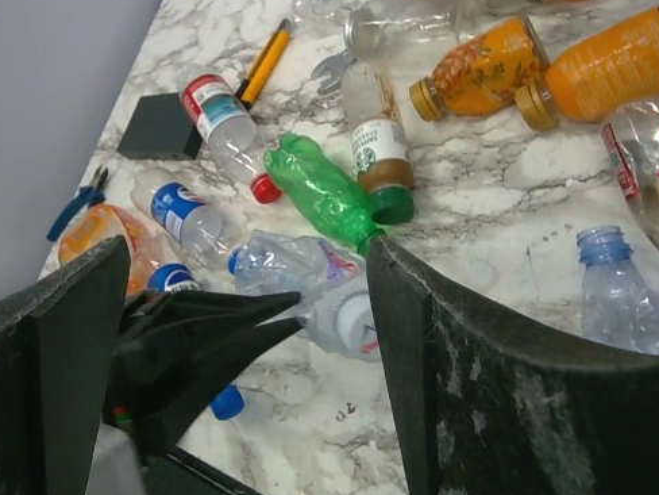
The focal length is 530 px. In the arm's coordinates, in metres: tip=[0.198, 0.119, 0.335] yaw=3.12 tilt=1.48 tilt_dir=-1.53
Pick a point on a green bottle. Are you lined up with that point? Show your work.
Green bottle: pixel (330, 198)
Where the gripper would land if it went straight down: (530, 412)
Error right in the picture ≈ -0.114 m
Error up in the picture ≈ 0.193 m
Picture right, in the arm's axes = (cos(yaw), sin(yaw)) = (cos(3.12), sin(3.12)) = (-1.000, 0.022)
Picture up, in the arm's axes = (-sin(yaw), cos(yaw)) = (-0.022, -1.000)
Move = error right × picture right + error up × picture up = -0.114 × (-1.000, 0.022) + 0.193 × (-0.022, -1.000) = (0.110, -0.196) m
New position = tip + move = (0.198, 0.119) + (0.110, -0.196) = (0.308, -0.077) m
Distance to move = √(0.110² + (-0.196)²) = 0.225 m
Lined up (within 0.02 m)? 0.225 ≥ 0.02, so no
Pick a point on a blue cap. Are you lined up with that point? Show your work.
Blue cap: pixel (227, 405)
Where the gripper would land if it went straight down: (530, 412)
Error right in the picture ≈ -0.248 m
Error up in the picture ≈ 0.030 m
Picture right, in the arm's axes = (cos(yaw), sin(yaw)) = (cos(3.12), sin(3.12)) = (-1.000, 0.022)
Picture up, in the arm's axes = (-sin(yaw), cos(yaw)) = (-0.022, -1.000)
Move = error right × picture right + error up × picture up = -0.248 × (-1.000, 0.022) + 0.030 × (-0.022, -1.000) = (0.247, -0.035) m
New position = tip + move = (0.198, 0.119) + (0.247, -0.035) = (0.445, 0.084) m
Distance to move = √(0.247² + (-0.035)²) = 0.249 m
Lined up (within 0.02 m)? 0.249 ≥ 0.02, so no
